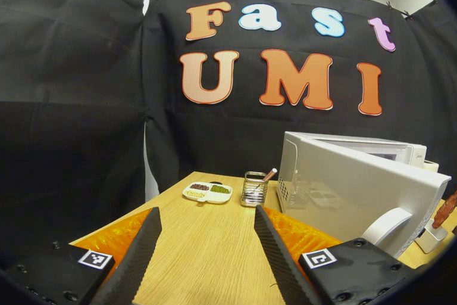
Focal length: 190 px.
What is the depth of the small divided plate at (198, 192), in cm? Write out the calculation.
Actual size: about 15.7 cm
Edge pixels: (183, 189), (231, 195)
Apparent size = sqrt((231 - 183)^2 + (195 - 189)^2) = 48 px
Depth = focal length * actual size / apparent size = 190 * 15.7 / 48 = 62.1 cm
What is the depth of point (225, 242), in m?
0.33
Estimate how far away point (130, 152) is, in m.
0.89
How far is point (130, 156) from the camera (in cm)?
88.8
